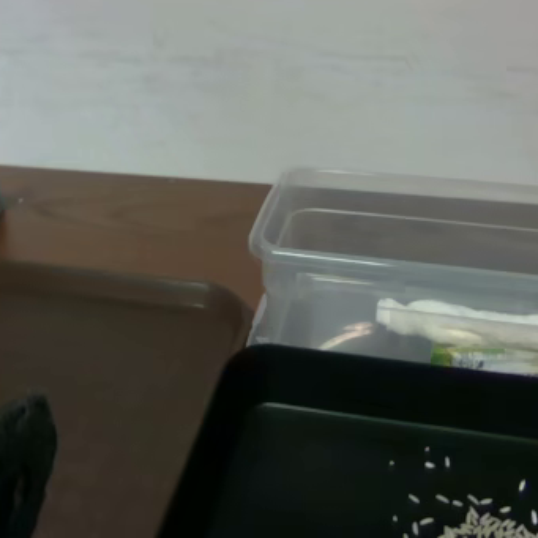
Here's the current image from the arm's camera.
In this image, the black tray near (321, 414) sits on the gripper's right.
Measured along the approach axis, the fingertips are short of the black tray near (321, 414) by 175 mm.
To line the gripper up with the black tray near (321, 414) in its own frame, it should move 12 mm to the right and 152 mm down.
